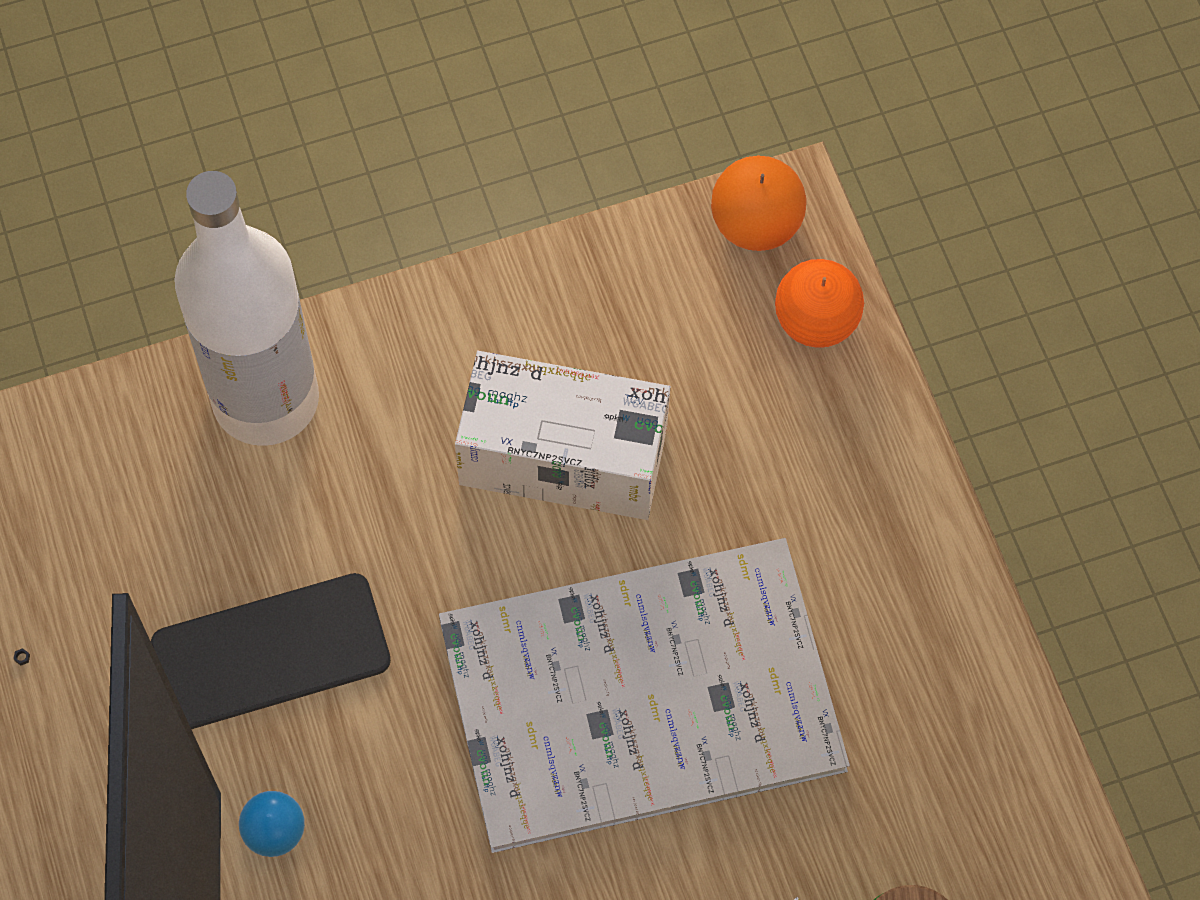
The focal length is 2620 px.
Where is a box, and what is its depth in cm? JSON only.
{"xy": [562, 435], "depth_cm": 175.9}
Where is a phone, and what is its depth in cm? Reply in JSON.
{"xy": [273, 649], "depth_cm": 176.8}
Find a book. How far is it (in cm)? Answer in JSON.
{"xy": [641, 694], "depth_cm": 175.2}
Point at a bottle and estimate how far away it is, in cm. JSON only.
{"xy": [244, 320], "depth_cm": 165.9}
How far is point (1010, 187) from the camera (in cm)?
275.5
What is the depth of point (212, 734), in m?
1.753
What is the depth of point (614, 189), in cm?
274.9
